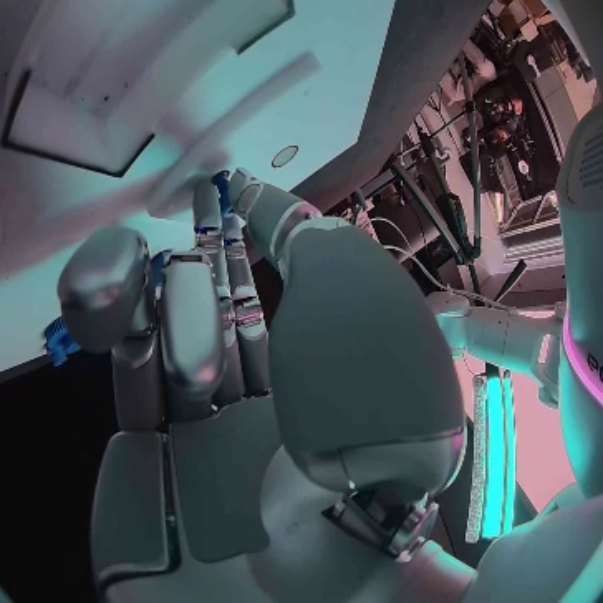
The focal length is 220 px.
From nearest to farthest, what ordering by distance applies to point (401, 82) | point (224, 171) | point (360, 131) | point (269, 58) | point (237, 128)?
point (269, 58), point (237, 128), point (224, 171), point (401, 82), point (360, 131)

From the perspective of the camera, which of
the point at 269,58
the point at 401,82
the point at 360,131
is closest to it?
the point at 269,58

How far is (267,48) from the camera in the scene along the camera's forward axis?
0.063 metres

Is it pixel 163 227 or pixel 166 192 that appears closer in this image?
pixel 166 192

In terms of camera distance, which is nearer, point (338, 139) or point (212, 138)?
point (212, 138)

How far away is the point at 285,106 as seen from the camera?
0.098 meters

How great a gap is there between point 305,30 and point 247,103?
1.47 inches

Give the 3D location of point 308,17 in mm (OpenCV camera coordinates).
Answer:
(5, -88, 58)

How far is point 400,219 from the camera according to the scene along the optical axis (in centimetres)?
137.6

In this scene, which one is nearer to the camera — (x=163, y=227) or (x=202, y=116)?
(x=202, y=116)

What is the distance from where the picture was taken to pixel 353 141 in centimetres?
22.3

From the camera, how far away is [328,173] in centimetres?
28.7

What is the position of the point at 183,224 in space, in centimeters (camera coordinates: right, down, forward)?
(-8.9, -4.5, 14.7)

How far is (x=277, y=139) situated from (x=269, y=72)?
49mm

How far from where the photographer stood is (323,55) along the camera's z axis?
0.082 m

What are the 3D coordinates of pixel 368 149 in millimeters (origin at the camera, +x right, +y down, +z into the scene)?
(107, -182, 300)

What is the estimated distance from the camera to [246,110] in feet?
0.279

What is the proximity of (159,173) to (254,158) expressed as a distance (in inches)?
2.35

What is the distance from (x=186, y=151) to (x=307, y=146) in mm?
105

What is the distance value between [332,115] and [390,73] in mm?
60

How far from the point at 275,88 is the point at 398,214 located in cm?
151.6

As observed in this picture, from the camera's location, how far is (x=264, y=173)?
0.501 feet

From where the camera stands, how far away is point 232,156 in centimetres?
10.9
